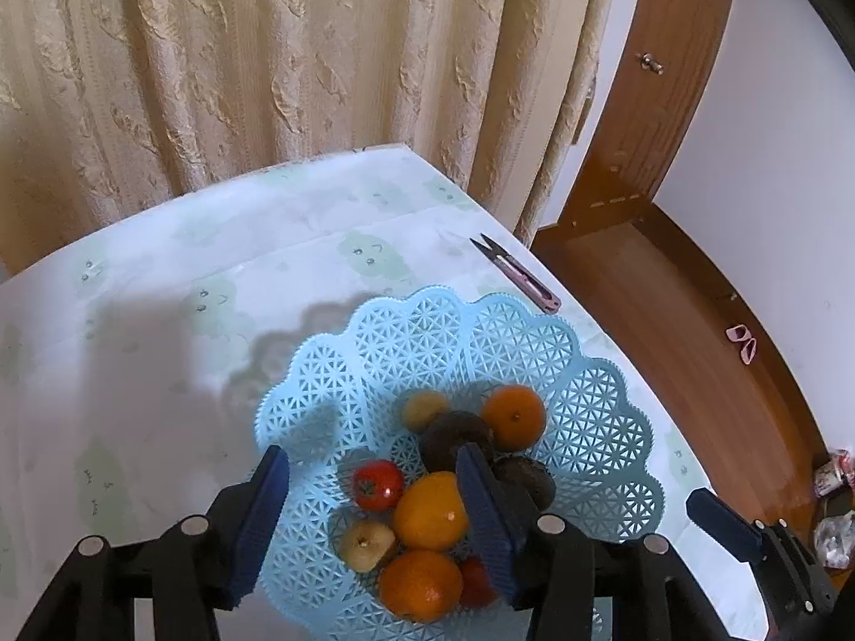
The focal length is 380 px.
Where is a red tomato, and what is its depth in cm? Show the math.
Location: (377, 480)
Edges: (352, 485), (404, 485)
Apparent size = 404 - 352 = 52 px
Real size ≈ 2.6 cm
Distance = focal length · real size / apparent size = 380 · 2.6 / 52 = 19.0 cm
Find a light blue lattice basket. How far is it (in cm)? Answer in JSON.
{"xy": [334, 414], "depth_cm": 20.2}
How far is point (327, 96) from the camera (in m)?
0.552
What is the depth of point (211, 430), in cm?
21.5
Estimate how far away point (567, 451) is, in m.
0.204
